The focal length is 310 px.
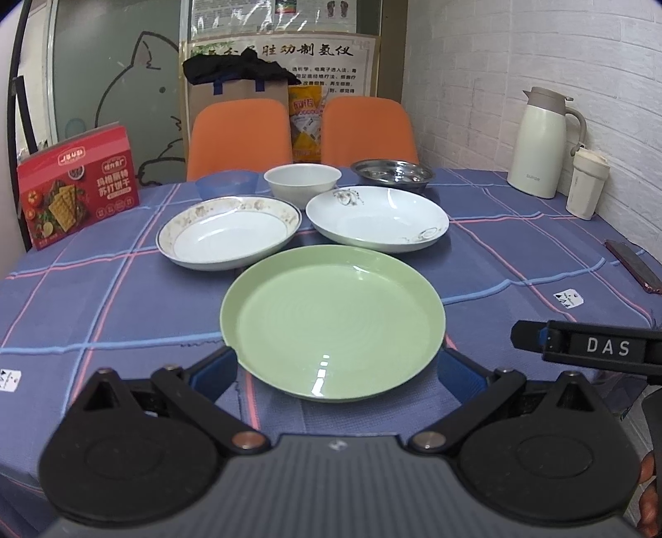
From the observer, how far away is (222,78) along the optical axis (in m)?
0.976

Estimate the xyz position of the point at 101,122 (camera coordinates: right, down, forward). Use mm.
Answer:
(-1222, -775, 1051)

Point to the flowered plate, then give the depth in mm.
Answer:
[379,217], 415 mm

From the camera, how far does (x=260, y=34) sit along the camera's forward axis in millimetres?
1040

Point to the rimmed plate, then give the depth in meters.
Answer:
(229, 231), 0.367 meters

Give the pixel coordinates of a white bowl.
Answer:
(301, 178)

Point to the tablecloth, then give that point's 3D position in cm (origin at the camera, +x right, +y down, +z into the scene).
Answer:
(103, 311), at (-23.6, 3.5, 23.6)

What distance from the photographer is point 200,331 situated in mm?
231

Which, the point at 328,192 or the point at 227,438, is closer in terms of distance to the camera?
the point at 227,438

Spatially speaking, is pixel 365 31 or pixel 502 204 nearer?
pixel 502 204

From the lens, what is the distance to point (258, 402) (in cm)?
18.3

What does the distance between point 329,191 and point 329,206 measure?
0.026m

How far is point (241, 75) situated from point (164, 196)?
82.9 centimetres

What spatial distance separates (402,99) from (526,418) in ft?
5.261

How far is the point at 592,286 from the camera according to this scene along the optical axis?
30.5cm

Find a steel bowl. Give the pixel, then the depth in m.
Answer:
(392, 173), 0.518 m

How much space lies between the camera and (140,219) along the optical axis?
40.6 cm

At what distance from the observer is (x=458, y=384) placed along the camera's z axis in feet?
0.368

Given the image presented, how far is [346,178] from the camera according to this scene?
567 mm

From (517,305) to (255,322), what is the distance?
9.63 inches

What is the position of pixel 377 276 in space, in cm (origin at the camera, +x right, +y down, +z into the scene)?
(3.5, 0.1, 29.8)

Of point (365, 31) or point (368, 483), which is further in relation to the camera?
point (365, 31)

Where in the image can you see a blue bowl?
(226,184)
